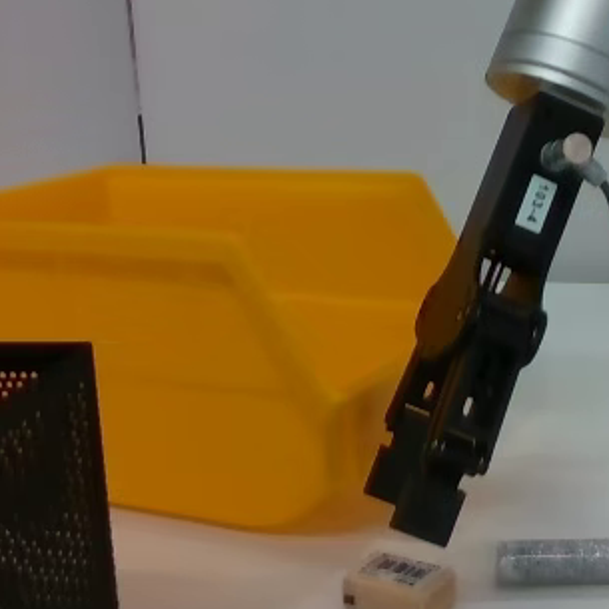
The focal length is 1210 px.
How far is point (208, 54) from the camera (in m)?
0.871
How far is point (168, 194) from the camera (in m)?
0.609
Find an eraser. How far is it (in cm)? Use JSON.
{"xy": [396, 586], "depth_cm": 39.9}
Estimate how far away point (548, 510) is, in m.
0.475
